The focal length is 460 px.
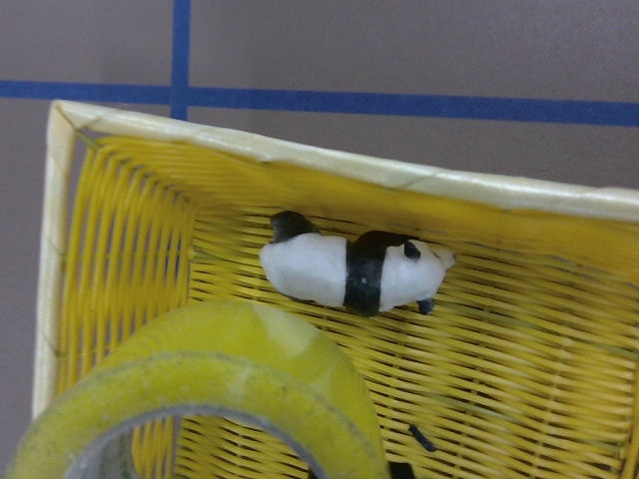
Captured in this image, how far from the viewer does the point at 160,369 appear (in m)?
0.105

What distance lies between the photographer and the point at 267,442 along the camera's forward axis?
0.273 meters

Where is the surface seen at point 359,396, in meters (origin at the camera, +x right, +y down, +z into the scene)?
(0.011, 0.042, 0.124)

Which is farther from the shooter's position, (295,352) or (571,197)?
(571,197)

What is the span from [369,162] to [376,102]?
10.1 centimetres

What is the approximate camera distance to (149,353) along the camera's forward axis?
10.8cm

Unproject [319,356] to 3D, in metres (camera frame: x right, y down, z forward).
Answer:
(0.000, 0.031, 0.120)

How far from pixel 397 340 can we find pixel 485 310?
5.0 cm

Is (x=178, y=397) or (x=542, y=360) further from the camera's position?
(x=542, y=360)

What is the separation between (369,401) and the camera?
0.135 meters

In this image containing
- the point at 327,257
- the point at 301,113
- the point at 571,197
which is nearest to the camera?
the point at 571,197

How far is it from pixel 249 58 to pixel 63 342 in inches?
7.40

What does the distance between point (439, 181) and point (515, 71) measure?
11.8 cm

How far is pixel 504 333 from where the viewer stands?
0.246 metres

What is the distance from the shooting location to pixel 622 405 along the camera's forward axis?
23.3 cm

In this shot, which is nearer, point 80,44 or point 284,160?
point 284,160

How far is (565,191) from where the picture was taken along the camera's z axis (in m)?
0.157

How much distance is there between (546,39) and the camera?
23.8 centimetres

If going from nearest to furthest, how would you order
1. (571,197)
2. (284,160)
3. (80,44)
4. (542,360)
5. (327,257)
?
(571,197)
(284,160)
(327,257)
(542,360)
(80,44)

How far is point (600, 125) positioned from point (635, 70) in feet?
0.094

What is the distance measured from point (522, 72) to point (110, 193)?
0.731 ft

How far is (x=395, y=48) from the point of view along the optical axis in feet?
0.840

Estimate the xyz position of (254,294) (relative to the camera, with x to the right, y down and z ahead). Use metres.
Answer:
(-0.038, 0.033, 0.275)
